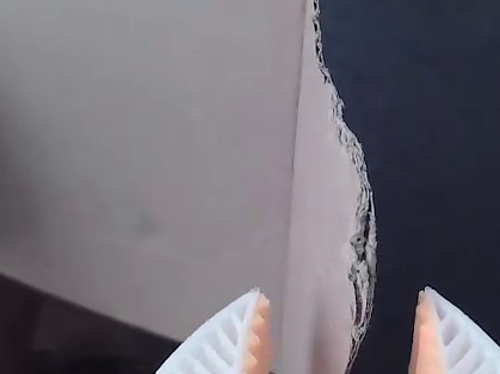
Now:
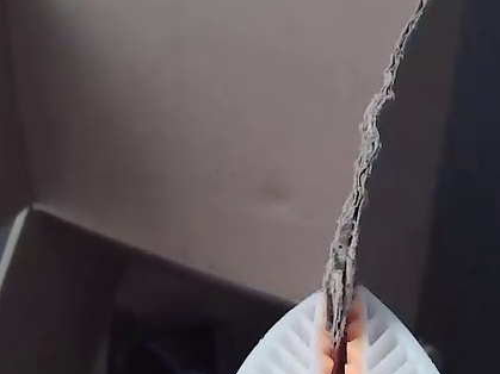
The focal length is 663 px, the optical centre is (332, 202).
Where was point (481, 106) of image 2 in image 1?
[372, 140]
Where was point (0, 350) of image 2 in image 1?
out of view
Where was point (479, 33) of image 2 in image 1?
[371, 67]
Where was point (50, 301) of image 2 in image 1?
out of view
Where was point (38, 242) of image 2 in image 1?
out of view
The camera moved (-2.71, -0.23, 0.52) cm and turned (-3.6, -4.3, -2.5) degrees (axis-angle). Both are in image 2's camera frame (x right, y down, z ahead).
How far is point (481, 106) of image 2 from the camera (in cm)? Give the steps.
In image 1: (372, 140)
Lens distortion: too large to triangulate
Estimated depth ≈ 31.2 cm
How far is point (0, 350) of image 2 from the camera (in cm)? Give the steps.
In image 1: out of view, so can't triangulate
Estimated depth ≈ 23.9 cm
